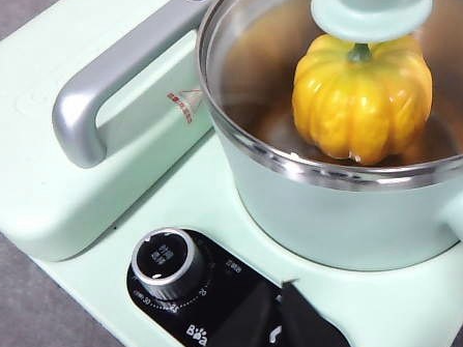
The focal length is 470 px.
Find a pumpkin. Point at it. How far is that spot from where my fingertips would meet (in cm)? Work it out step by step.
Where the fingertips would meet: pixel (276, 299), depth ≈ 12.3 cm
Pumpkin: pixel (360, 94), depth ≈ 24.4 cm
Ahead = object depth - fingertip depth = 24.4 - 12.3 = 12.1 cm
Right of the fingertips ≈ 4.5 cm
Down from the fingertips ≈ -7.8 cm
Straight-line distance = √(ahead² + right² + down²) = √(12.1² + 4.5² + (-7.8)²) = 15.1 cm
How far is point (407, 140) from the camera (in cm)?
26.3
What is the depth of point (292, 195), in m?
0.198
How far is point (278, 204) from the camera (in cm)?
21.5
